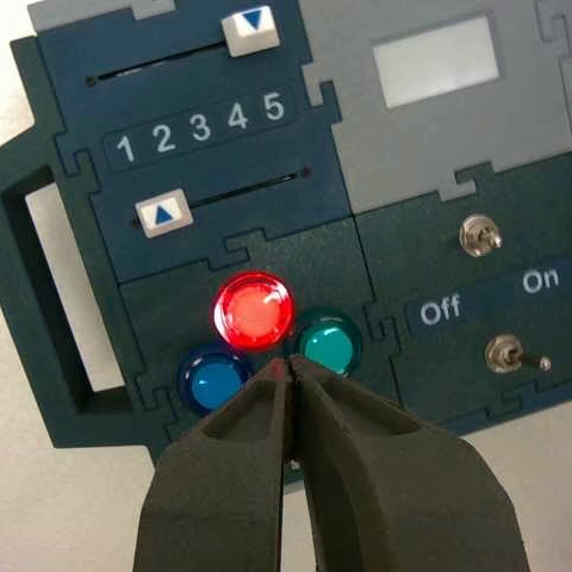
Input: Not the length, the width: how wide is the lit red button @ (253, 310)?
A. 1.6 centimetres
B. 0.8 centimetres
C. 3.4 centimetres
Output: C.
Input: I want to know how far the lit red button @ (253, 310) is from the camera.
A. 20.6 centimetres
B. 14.5 centimetres
Output: A.
